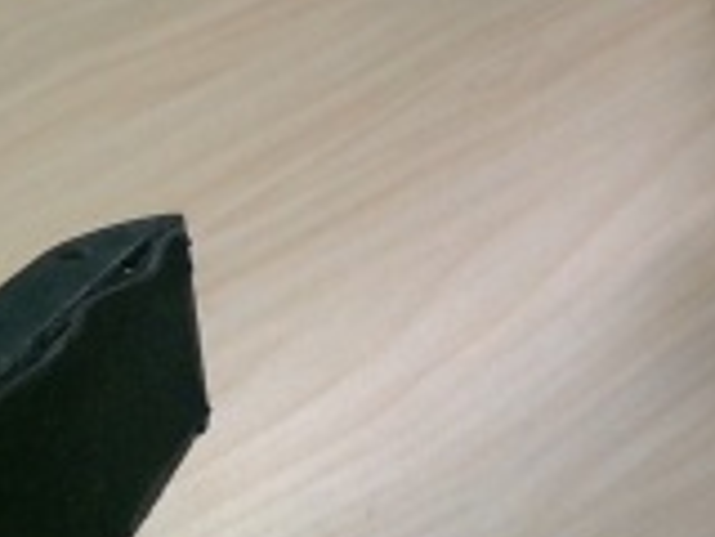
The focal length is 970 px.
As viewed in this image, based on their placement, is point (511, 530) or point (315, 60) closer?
point (511, 530)

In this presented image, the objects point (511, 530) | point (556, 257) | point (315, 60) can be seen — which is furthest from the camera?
point (315, 60)

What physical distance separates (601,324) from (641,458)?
0.038 meters

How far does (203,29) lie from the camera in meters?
0.359

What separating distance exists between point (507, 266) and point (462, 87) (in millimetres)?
70

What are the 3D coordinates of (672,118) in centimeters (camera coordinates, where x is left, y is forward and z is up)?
(-9.5, 28.1, 4.5)

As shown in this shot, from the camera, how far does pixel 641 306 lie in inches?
10.04

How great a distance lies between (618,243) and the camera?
26.6 centimetres

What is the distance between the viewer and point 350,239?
11.59 inches

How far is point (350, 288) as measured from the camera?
28.6 cm

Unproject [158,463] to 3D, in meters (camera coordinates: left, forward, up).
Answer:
(0.017, 0.095, -0.018)

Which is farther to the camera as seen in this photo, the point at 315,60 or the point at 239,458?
the point at 315,60

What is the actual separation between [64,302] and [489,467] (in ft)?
0.585

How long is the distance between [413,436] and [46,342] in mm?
186

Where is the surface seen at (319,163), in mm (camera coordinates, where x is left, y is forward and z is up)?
(11, 313, 33)

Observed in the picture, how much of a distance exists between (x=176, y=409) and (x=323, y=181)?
214 mm

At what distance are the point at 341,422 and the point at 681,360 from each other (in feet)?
0.299

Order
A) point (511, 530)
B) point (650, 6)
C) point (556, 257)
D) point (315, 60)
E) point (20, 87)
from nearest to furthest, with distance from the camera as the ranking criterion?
point (511, 530), point (556, 257), point (650, 6), point (315, 60), point (20, 87)

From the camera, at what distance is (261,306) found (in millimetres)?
292

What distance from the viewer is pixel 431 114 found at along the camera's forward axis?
1.014 ft

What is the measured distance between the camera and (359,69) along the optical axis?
1.075ft

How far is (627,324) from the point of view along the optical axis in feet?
0.831

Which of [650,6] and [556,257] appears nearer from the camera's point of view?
[556,257]
